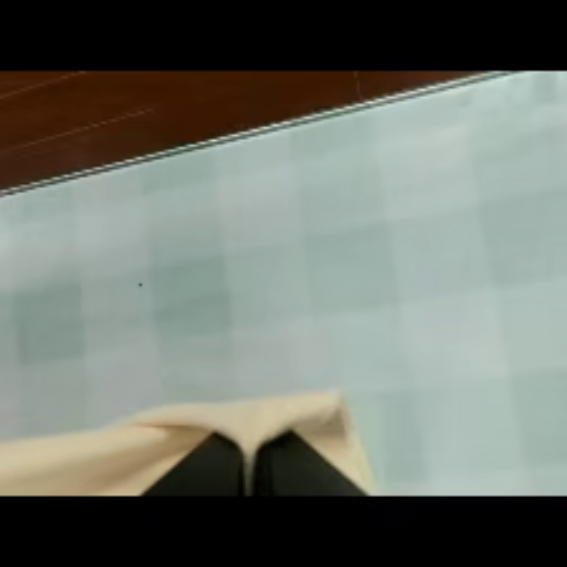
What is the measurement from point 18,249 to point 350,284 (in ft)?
0.613

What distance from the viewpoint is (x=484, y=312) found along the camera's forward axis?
267 mm

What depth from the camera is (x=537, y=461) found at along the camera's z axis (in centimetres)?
25.2

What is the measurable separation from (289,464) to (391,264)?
0.157m

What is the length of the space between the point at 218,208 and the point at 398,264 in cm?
9.7

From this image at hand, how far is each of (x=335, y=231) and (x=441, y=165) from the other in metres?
0.059

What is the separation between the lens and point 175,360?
0.297 metres

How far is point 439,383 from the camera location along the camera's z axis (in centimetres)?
26.7

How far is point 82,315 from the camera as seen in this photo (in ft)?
1.027

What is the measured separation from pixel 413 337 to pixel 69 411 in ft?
0.594

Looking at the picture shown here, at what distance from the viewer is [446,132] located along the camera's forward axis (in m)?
0.283

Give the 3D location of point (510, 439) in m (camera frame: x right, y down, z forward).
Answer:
(0.116, 0.055, 0.256)

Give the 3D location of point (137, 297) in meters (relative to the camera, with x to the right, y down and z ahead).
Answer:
(-0.058, -0.009, 0.309)

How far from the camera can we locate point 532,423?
25.7 centimetres

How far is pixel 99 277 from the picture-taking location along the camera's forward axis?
0.316 meters

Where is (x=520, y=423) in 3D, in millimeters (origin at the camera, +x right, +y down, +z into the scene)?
(120, 48, 256)

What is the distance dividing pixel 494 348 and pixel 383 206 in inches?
3.35

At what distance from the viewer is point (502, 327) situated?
264mm
